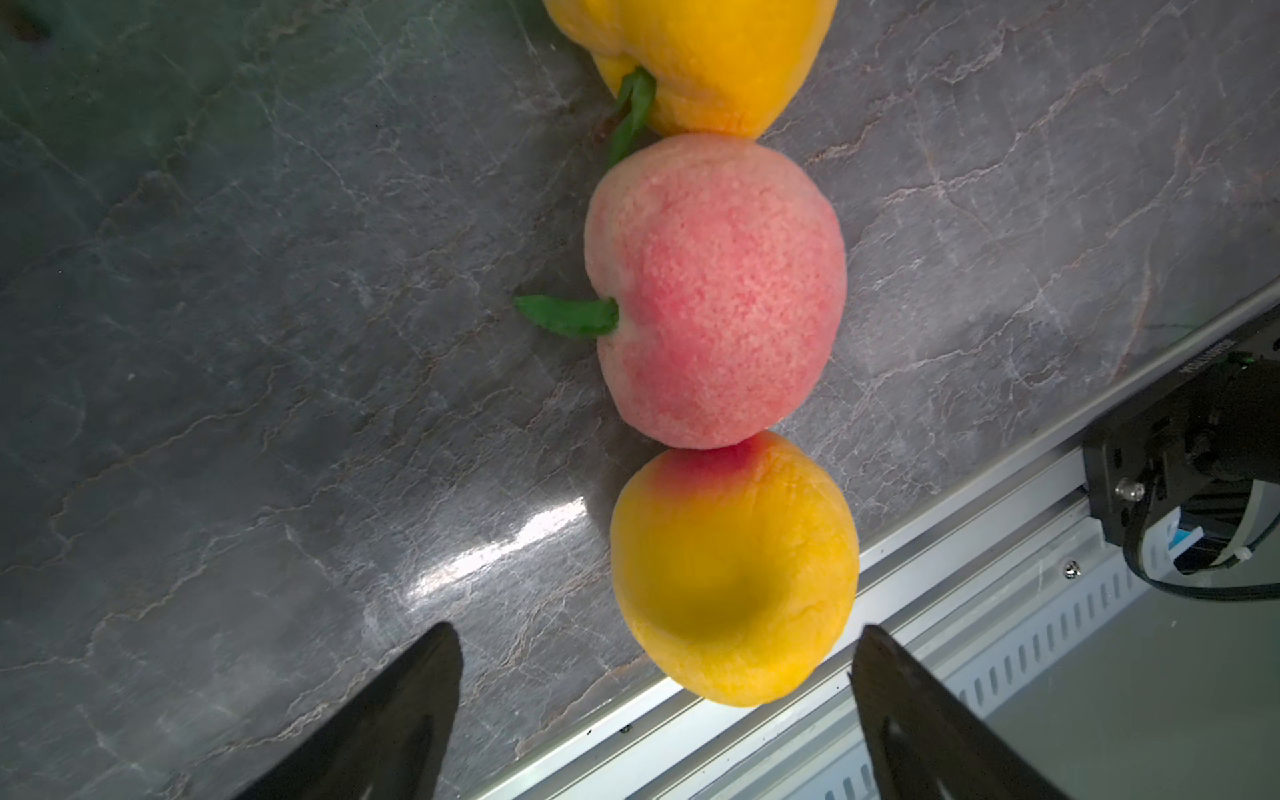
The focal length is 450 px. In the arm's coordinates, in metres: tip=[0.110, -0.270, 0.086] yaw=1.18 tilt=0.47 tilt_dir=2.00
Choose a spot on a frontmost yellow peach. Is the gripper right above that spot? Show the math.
Frontmost yellow peach: at (734, 567)
Spot straight below the gripper: (609, 566)
Error right in the image ≈ 0.026 m
Error up in the image ≈ 0.008 m
Image right, in the arm's axes = (cos(yaw), sin(yaw)) = (cos(1.18), sin(1.18)) = (0.381, 0.925)
Image up, in the arm's axes = (-sin(yaw), cos(yaw)) = (-0.925, 0.381)
Move = error right * image right + error up * image up = 0.026 * (0.381, 0.925) + 0.008 * (-0.925, 0.381) = (0.003, 0.027) m
Target = tip + move = (0.110, -0.270) + (0.003, 0.027) = (0.113, -0.243) m
Length of the move = sqrt(0.003^2 + 0.027^2) = 0.027 m
Lined up (within 0.02 m)? 0.027 >= 0.02, so no
